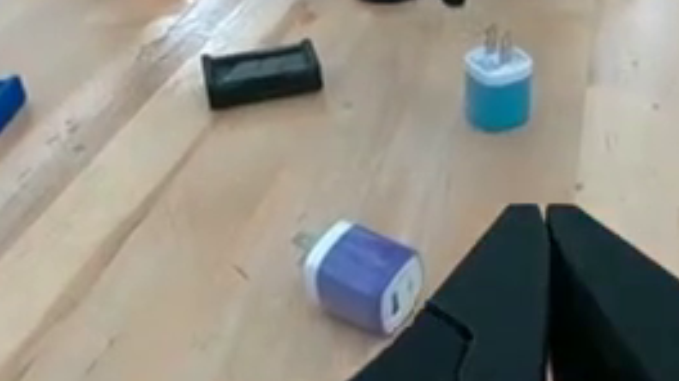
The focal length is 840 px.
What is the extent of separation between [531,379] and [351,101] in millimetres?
416

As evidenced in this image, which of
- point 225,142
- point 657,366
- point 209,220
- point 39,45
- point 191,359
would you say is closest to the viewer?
point 657,366

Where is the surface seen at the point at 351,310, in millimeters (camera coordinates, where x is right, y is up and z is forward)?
(6, -45, 326)

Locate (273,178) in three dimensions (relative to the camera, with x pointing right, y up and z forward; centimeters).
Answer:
(-3.1, 0.7, 42.2)

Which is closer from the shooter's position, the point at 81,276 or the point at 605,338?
the point at 605,338

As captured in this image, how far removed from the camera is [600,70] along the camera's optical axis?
18.69 inches

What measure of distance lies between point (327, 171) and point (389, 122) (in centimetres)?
5.2

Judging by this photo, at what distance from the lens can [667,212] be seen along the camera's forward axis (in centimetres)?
37.0

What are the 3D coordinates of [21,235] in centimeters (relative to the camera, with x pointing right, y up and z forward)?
(-14.2, -1.9, 40.5)

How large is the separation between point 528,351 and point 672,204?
336 mm

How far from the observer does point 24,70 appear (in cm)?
53.7

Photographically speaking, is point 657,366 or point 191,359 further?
point 191,359

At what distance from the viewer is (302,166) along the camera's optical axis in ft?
1.40

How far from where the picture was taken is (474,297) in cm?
7.7

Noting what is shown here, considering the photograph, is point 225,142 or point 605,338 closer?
point 605,338

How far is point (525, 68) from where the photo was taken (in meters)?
0.42

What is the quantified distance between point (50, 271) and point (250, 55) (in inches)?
6.83

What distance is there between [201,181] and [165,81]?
0.366ft

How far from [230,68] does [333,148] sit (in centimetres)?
8.9

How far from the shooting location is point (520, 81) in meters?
0.42

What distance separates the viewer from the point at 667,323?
70mm

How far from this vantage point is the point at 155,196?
42.0 centimetres

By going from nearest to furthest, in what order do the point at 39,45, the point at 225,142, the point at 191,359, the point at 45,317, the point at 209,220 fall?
1. the point at 191,359
2. the point at 45,317
3. the point at 209,220
4. the point at 225,142
5. the point at 39,45
